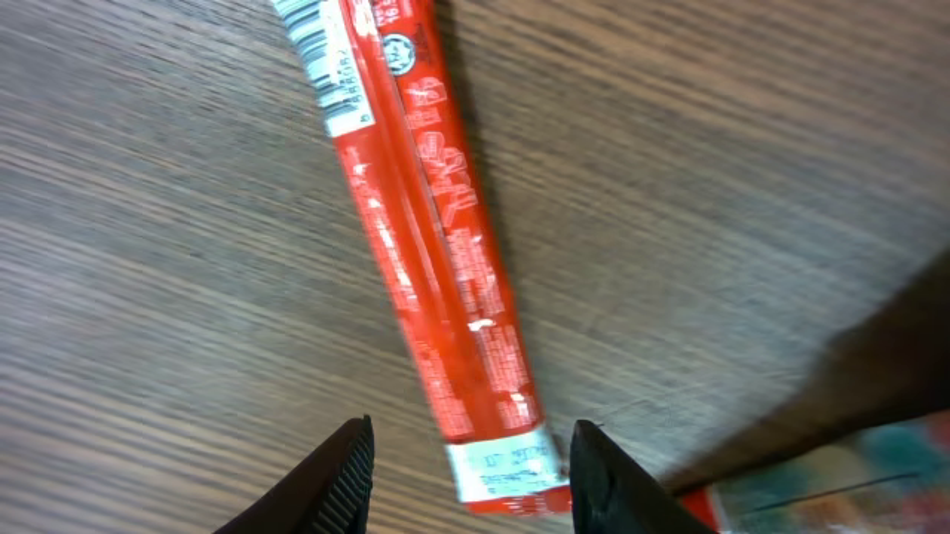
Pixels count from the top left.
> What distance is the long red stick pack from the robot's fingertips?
8.4 cm
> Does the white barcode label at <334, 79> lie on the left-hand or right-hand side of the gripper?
left
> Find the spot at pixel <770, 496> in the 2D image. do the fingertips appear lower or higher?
higher
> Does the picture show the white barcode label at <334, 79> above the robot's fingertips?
yes
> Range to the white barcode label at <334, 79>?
10.3 cm
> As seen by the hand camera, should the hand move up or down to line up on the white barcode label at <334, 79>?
up
